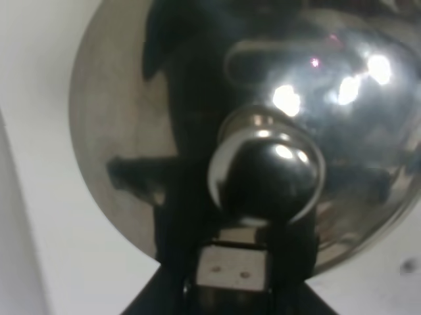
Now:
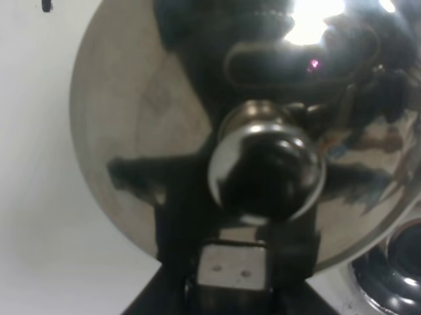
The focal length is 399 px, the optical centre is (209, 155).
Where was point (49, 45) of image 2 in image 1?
out of view
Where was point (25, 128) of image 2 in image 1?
out of view
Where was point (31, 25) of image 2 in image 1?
out of view
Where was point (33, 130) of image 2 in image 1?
out of view
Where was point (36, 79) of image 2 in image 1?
out of view
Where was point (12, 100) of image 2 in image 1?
out of view
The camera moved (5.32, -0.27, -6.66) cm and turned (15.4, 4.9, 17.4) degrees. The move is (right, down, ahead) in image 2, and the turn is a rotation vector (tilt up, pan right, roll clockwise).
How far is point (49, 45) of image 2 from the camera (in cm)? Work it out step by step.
In image 1: out of view, so can't triangulate
Estimated depth: about 27.1 cm
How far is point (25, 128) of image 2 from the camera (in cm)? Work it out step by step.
In image 1: out of view, so can't triangulate
Estimated depth: about 29.3 cm
